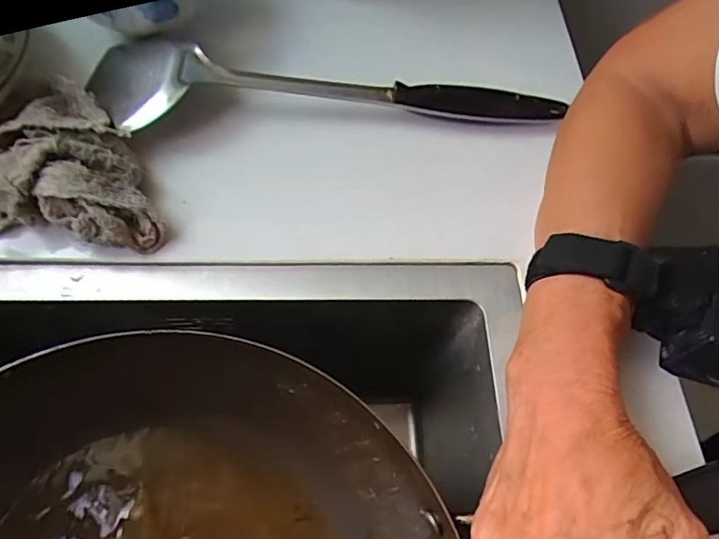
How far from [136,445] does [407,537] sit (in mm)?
175

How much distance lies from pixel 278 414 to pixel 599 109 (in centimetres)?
26.9

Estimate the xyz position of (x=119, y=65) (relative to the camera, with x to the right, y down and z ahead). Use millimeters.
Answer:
(-170, -144, 350)

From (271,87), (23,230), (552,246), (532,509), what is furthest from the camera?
(271,87)

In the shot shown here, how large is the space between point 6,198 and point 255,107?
6.27 inches

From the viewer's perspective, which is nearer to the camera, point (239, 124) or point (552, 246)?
point (552, 246)

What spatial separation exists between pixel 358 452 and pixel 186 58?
0.910 ft

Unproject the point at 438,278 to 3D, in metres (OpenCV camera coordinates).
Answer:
(0.049, 0.006, 0.310)

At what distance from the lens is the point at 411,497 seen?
277 mm

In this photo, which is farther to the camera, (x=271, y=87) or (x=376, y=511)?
(x=271, y=87)

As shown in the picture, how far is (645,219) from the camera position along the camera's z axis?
0.272 metres

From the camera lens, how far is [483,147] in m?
0.367

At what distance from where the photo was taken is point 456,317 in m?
0.317

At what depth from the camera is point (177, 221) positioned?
317mm

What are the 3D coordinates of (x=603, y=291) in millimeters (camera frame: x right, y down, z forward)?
(122, 11, 248)

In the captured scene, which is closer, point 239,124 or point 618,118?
point 618,118

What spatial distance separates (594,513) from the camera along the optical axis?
19.0cm

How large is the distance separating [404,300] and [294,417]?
101 millimetres

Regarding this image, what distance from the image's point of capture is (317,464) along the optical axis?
0.313 metres

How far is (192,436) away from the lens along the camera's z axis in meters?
0.319

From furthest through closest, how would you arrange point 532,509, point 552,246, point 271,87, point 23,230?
point 271,87 > point 23,230 > point 552,246 > point 532,509

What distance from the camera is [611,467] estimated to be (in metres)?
0.200

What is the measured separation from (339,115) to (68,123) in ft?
0.567
